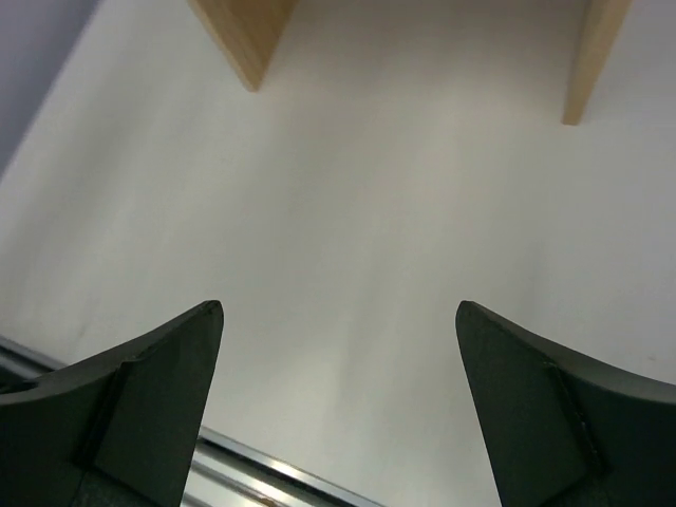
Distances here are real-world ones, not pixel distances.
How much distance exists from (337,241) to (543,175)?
0.720ft

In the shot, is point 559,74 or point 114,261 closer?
point 559,74

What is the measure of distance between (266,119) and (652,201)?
1.408ft

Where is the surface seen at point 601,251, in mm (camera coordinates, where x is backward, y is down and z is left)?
(-376, -6, -238)

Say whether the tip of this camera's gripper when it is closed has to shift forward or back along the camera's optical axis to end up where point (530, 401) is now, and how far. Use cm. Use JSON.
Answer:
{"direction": "back", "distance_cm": 5.6}

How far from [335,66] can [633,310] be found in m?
0.426

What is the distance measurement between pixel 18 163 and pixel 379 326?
618 mm

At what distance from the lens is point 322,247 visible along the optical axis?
45.0cm

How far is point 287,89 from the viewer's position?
0.534 metres

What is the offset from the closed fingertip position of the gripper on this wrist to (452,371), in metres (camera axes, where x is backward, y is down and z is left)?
(-0.228, 0.084, -0.103)

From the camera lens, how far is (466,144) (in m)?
0.444

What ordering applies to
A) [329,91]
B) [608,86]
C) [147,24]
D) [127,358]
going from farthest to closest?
[147,24]
[329,91]
[608,86]
[127,358]

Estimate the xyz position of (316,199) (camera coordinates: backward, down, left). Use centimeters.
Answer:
(-47.1, -6.7, 2.9)

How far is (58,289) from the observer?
0.530 meters

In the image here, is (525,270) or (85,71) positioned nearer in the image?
(525,270)

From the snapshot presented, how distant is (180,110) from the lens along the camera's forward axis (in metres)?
0.573

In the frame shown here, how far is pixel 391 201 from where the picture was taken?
44.6 cm

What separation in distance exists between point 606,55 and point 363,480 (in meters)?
0.414

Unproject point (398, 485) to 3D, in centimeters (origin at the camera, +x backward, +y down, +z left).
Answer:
(-36.0, 19.9, -5.0)

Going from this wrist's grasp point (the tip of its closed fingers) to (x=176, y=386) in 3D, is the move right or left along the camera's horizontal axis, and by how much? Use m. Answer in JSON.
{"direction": "left", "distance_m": 0.042}

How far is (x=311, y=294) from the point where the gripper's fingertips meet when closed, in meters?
0.290

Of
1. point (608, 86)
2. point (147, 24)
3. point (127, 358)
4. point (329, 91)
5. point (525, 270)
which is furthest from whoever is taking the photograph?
point (147, 24)

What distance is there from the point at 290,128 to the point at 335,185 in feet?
0.345

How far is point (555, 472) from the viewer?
0.270 ft

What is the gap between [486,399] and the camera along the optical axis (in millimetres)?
121

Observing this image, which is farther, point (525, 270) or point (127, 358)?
point (525, 270)

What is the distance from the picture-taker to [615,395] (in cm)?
6.6
